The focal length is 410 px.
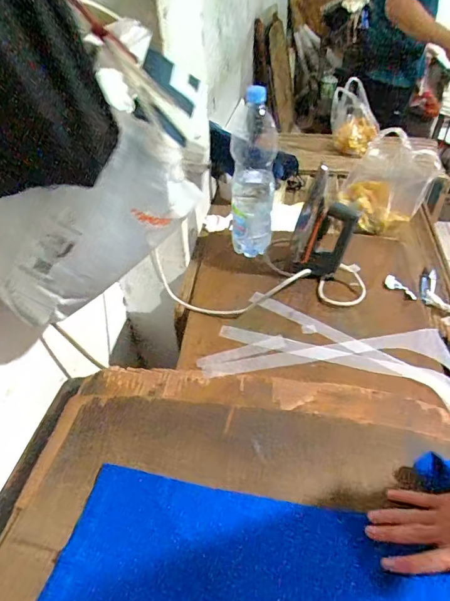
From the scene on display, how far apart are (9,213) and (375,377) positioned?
0.585 metres

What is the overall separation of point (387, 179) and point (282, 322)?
1.661ft

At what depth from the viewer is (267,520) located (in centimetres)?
53.6

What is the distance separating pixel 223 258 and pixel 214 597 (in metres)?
0.611

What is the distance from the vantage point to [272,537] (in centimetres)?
52.7

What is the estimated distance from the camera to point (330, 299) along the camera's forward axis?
0.806 metres

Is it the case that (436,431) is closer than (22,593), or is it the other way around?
(22,593)

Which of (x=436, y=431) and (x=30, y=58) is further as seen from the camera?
(x=436, y=431)

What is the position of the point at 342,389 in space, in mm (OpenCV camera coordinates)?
(191, 145, 667)

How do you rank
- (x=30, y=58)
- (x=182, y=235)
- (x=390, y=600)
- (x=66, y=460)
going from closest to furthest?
1. (x=30, y=58)
2. (x=390, y=600)
3. (x=66, y=460)
4. (x=182, y=235)

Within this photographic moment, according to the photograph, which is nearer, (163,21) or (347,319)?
(163,21)

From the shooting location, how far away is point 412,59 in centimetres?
187.6

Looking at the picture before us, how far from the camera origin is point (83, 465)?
594 mm

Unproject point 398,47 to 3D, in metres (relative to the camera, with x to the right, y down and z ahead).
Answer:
(0.731, -1.064, 1.730)

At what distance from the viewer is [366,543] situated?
0.504 meters

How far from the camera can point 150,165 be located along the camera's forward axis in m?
0.390

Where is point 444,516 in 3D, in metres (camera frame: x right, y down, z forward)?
(0.267, 0.263, 0.499)

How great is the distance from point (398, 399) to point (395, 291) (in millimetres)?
262

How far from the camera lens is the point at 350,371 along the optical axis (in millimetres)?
697

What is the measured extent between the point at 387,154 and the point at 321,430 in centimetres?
70.9

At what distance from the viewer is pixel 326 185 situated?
1.224 m

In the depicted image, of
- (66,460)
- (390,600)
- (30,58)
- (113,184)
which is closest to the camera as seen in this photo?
(30,58)

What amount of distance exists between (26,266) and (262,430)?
0.398m
